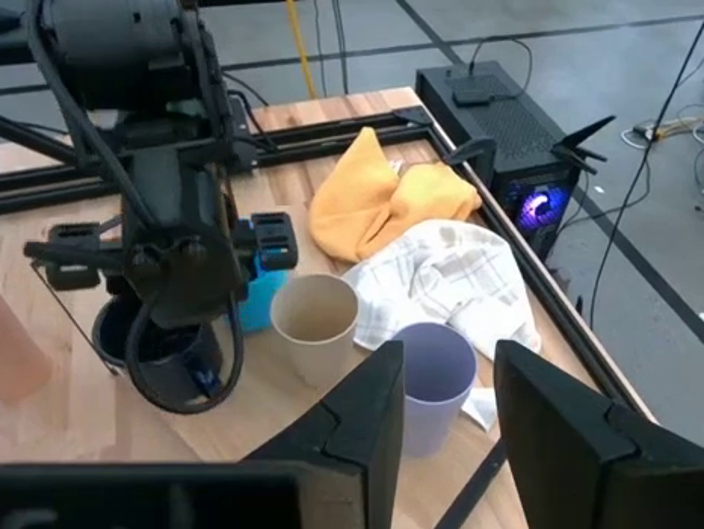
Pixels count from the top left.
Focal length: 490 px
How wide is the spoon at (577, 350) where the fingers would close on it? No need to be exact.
No spoon in view, so I can't say.

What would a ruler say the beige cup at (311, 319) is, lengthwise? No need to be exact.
Probably 0.12 meters.

